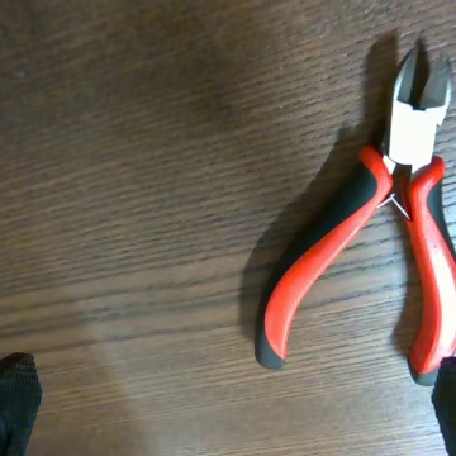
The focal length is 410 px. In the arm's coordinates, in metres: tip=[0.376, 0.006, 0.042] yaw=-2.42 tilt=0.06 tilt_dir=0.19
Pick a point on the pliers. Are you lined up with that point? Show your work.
Pliers: pixel (398, 175)
Where the gripper would land: (244, 267)
Gap right in the picture ≈ 0.046 m
Gap up in the picture ≈ 0.036 m
Picture right, in the arm's axes = (cos(yaw), sin(yaw)) = (cos(-2.42), sin(-2.42)) = (-0.751, -0.661)
Picture up, in the arm's axes = (-sin(yaw), cos(yaw)) = (0.661, -0.751)
Move = gap right × picture right + gap up × picture up = 0.046 × (-0.751, -0.661) + 0.036 × (0.661, -0.751) = (-0.011, -0.057) m
Target = tip + move = (0.376, 0.006) + (-0.011, -0.057) = (0.365, -0.051) m
Length of the move = √((-0.011)² + (-0.057)²) = 0.058 m
Lined up (within 0.02 m)? 0.058 ≥ 0.02, so no
